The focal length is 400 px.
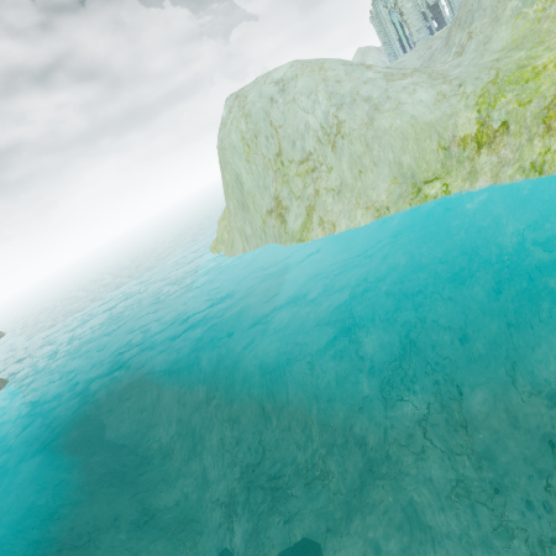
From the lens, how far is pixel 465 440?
11.3 meters

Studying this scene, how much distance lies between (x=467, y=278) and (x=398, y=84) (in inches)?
386

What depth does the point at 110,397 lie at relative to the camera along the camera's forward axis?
29165mm

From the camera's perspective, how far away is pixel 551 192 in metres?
11.0

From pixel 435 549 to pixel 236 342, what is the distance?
12.1 m

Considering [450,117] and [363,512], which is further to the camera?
[450,117]

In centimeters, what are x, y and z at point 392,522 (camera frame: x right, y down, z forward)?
(308, 640, 1103)

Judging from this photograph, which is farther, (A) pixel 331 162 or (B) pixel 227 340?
(B) pixel 227 340

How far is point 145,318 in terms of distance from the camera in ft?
111

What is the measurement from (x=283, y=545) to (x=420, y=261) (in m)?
10.1

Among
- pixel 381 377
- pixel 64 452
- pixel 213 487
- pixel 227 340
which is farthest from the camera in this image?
pixel 64 452

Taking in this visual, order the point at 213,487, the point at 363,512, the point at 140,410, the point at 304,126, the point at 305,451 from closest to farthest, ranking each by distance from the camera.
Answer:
the point at 363,512
the point at 305,451
the point at 213,487
the point at 304,126
the point at 140,410

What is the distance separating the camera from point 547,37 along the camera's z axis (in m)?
12.9

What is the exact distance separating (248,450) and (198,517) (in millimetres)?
3589

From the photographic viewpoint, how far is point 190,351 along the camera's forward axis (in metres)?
23.3

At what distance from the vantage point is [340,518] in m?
12.6

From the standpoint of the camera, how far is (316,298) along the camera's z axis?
17.0 meters

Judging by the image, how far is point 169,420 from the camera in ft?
76.7

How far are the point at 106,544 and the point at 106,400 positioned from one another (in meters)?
12.5

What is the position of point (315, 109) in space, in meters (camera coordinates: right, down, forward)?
(1.90, -8.50, 18.94)

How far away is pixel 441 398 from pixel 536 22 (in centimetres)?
1445

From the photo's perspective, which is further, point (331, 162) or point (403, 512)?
point (331, 162)

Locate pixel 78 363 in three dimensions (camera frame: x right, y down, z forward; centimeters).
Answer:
(-1512, 632, 3246)
